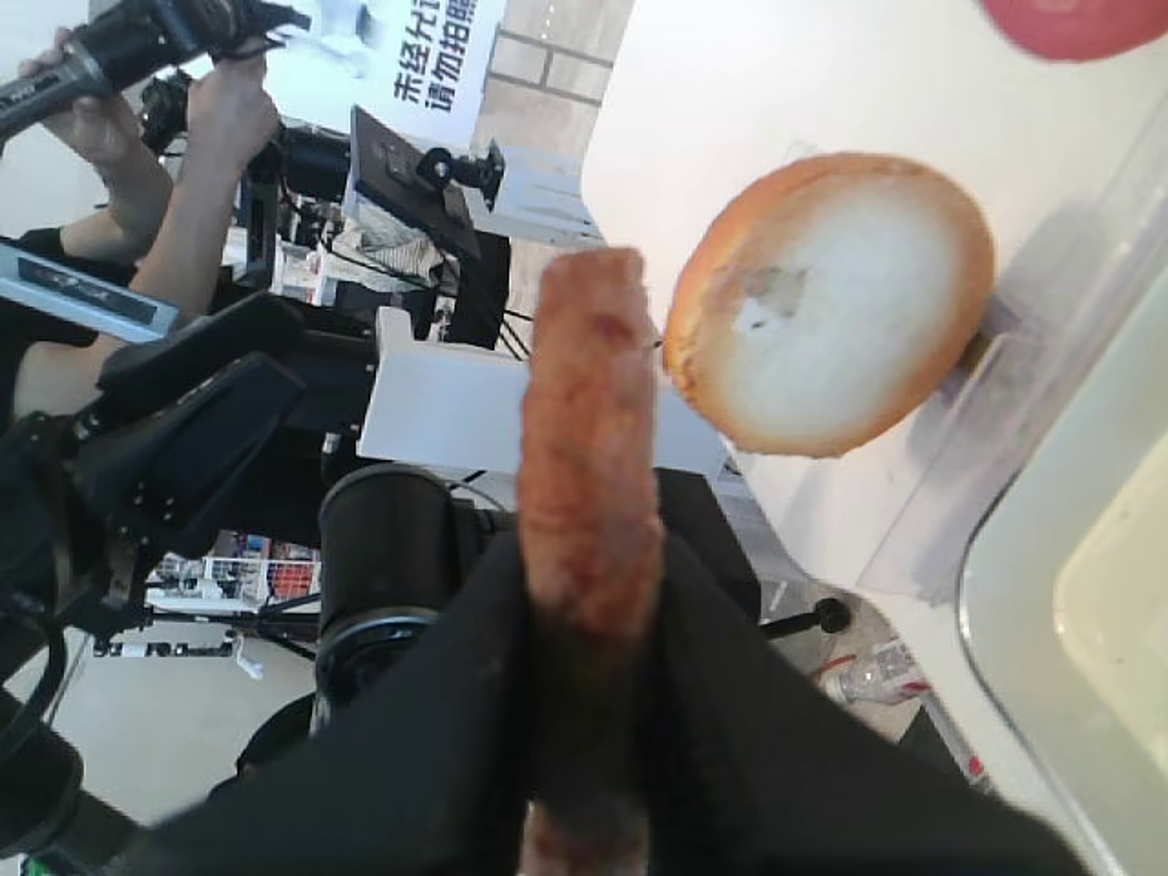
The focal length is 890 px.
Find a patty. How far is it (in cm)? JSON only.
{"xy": [588, 473], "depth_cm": 9.6}
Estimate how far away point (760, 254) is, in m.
0.24
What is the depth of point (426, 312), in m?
2.70
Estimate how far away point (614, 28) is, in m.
2.83
